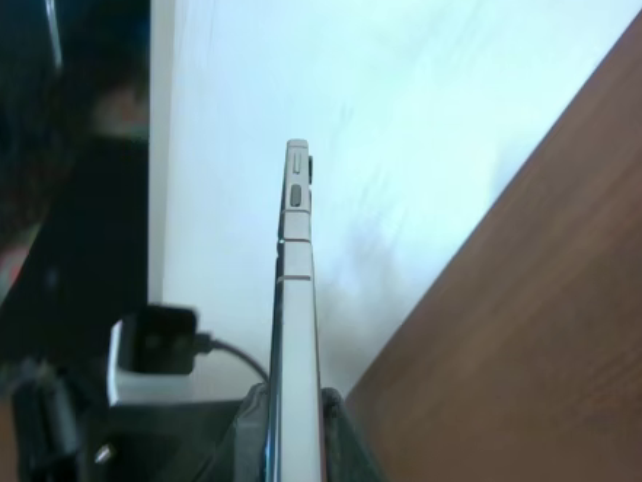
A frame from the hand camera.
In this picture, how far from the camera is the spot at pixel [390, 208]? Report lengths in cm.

roughly 55.9cm

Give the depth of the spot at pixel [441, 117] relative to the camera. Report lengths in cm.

roughly 46.4cm

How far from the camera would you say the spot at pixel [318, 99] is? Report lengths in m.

roughly 0.451m

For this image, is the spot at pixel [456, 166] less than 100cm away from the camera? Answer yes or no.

yes

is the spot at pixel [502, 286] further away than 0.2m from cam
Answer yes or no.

yes

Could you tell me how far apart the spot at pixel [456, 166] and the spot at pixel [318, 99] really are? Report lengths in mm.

roughly 169mm

